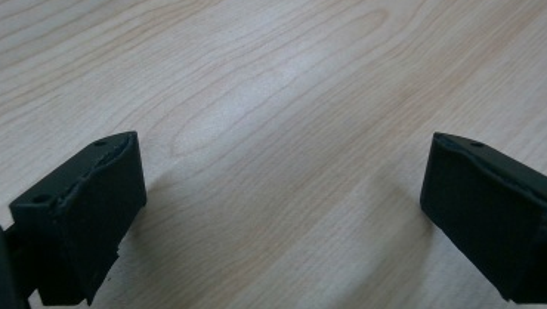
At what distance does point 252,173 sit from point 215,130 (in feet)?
0.068

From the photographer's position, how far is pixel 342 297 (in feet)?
0.312

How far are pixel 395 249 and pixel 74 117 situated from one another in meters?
0.118

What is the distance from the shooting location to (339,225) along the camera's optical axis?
10.3cm

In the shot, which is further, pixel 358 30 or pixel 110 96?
pixel 358 30

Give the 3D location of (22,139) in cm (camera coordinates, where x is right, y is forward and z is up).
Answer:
(-8.7, 10.7, 0.5)

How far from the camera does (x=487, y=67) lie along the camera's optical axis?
0.437 feet

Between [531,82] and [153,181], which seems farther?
[531,82]

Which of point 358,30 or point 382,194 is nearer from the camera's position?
point 382,194

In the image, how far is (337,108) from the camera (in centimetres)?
12.0

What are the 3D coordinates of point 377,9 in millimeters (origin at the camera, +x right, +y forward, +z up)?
(46, 142, 64)

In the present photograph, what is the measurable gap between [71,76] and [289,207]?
9.5 centimetres

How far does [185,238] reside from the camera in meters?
0.098

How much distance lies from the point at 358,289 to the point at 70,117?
0.113 metres

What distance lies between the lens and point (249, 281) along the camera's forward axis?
9.5 centimetres

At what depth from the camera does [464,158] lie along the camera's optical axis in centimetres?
7.9

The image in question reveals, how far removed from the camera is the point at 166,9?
135mm

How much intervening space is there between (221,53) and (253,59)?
0.013 metres

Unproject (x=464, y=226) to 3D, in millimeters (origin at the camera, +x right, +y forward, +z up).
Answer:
(48, 81, -18)

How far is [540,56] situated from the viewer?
137 millimetres
